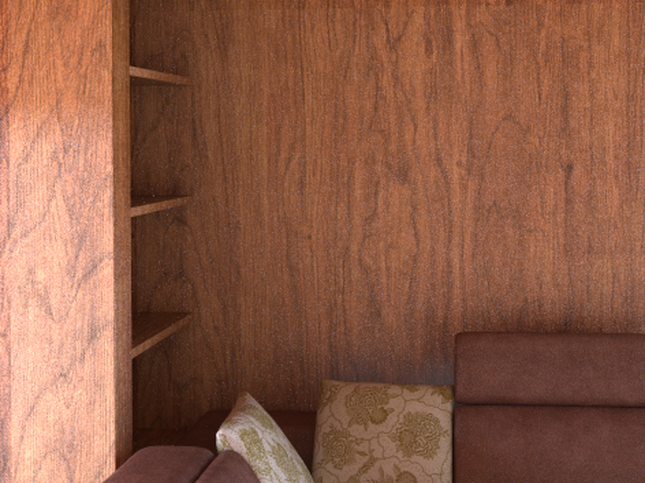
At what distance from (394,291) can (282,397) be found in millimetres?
500

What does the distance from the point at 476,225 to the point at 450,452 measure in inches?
28.3

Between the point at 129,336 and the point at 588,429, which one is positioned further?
the point at 588,429

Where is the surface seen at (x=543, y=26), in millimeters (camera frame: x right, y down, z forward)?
(688, -670, 3724)

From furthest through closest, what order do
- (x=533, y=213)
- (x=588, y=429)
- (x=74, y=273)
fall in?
(x=533, y=213)
(x=588, y=429)
(x=74, y=273)

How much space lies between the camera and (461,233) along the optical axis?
3.82 m

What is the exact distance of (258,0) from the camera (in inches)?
151

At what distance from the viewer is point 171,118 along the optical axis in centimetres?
391

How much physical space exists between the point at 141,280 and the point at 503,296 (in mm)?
1166

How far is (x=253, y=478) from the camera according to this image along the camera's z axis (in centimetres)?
309

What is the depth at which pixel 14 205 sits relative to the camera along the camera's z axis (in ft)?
10.2

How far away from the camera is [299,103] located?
3.85 metres

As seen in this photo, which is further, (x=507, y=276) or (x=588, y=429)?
(x=507, y=276)

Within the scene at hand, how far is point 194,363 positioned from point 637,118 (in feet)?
5.28

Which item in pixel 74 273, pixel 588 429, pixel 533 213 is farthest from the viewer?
pixel 533 213

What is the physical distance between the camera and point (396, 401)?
141 inches

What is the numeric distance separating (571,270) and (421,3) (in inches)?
37.8

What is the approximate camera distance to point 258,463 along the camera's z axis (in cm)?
318

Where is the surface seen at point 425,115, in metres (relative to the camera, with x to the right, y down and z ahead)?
(0.33, -0.40, 3.80)

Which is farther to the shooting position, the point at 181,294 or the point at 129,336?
the point at 181,294

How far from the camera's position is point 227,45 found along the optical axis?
3.86 metres

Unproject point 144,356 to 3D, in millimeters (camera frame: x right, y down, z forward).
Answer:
(-578, 372, 3988)

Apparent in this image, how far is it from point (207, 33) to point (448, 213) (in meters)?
0.97
